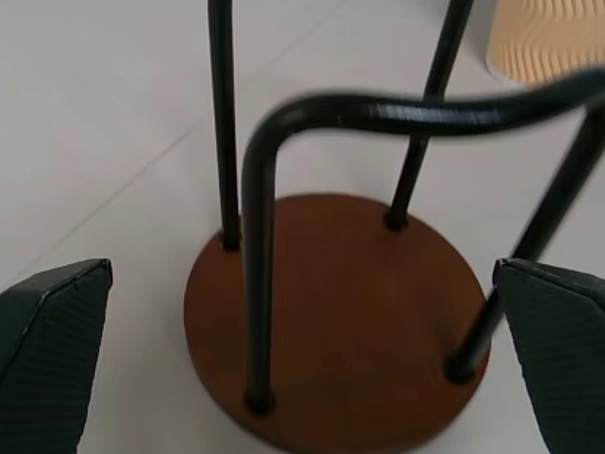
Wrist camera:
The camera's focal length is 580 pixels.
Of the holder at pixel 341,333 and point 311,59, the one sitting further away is point 311,59.
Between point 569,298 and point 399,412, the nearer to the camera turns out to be point 569,298.
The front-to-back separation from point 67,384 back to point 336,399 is eleven centimetres.
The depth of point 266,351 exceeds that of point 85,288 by seven centimetres.
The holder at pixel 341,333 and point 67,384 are thirteen centimetres apart.
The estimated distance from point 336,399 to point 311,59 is twenty centimetres.
